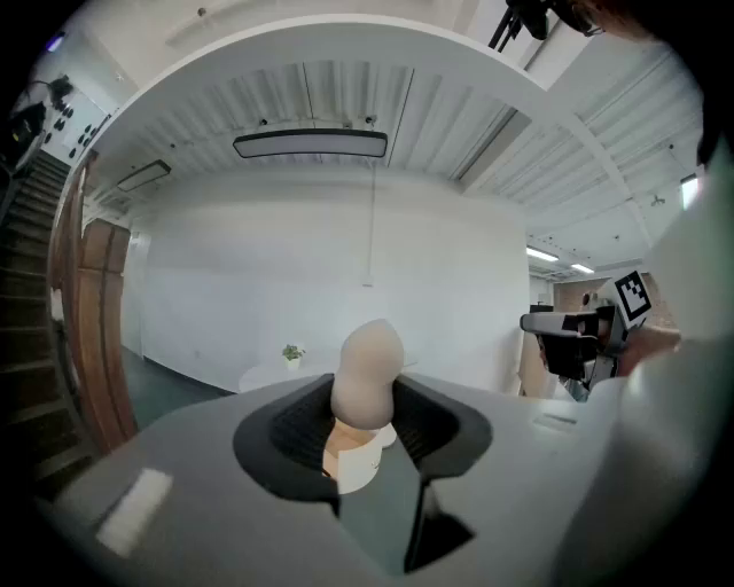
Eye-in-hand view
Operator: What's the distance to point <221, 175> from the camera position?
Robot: 152.4 cm
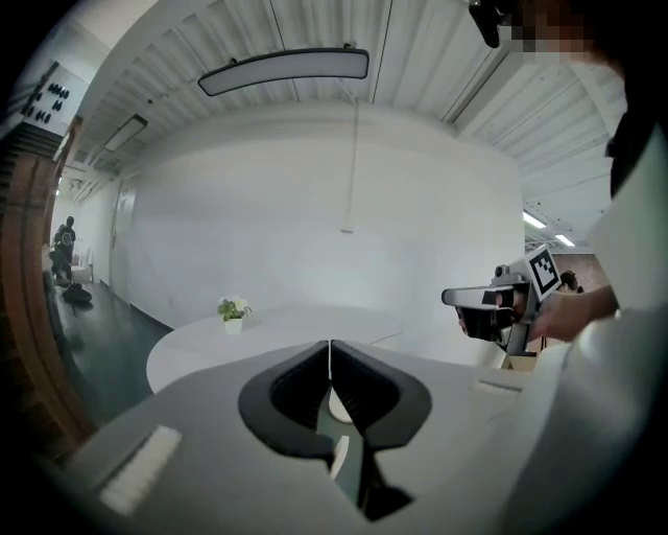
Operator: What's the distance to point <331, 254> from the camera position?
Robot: 116.7 cm
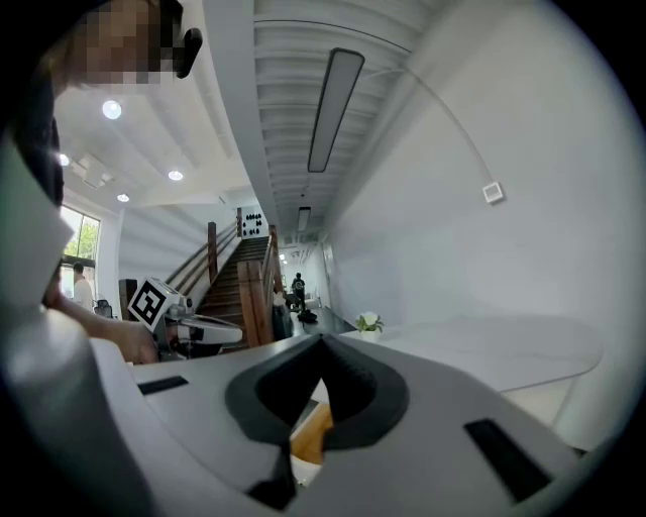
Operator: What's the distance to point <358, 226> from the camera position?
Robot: 205.3 cm
